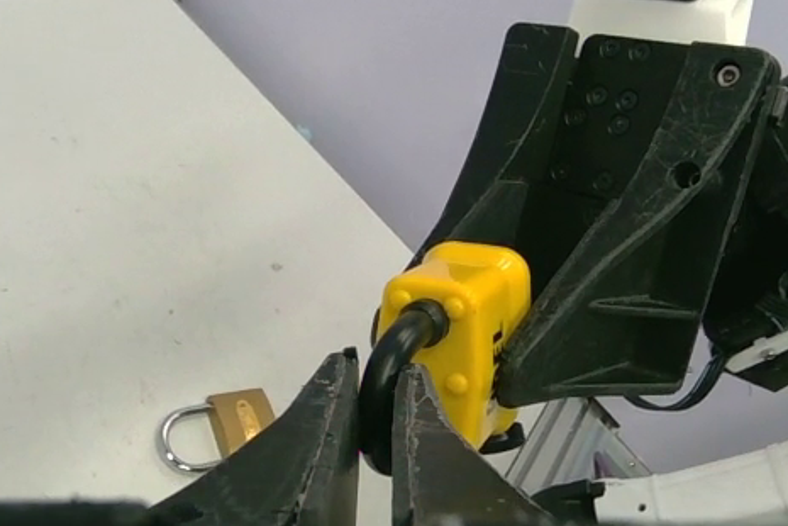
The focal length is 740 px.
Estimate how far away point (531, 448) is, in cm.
80.9
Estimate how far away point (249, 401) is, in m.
0.615
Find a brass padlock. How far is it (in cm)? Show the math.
Pixel: (241, 409)
Edge pixels: (162, 452), (270, 407)
Span in pixels = sqrt((270 - 162)**2 + (452 - 407)**2) = 117 px
Real span ~ 9.4 cm
Distance from the camera = focal length * real span / span in pixels = 740 * 9.4 / 117 = 59.5 cm
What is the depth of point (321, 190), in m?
0.847
